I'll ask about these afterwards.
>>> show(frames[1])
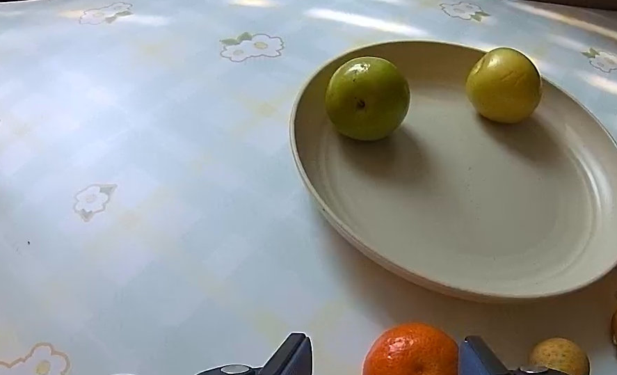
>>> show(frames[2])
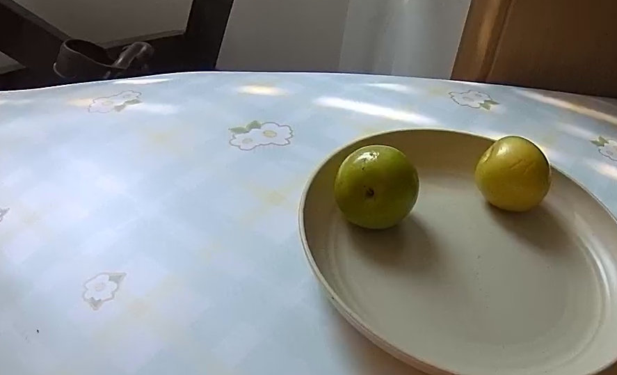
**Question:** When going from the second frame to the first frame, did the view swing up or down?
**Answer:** down

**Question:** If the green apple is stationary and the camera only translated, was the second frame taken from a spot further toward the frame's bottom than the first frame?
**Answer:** no

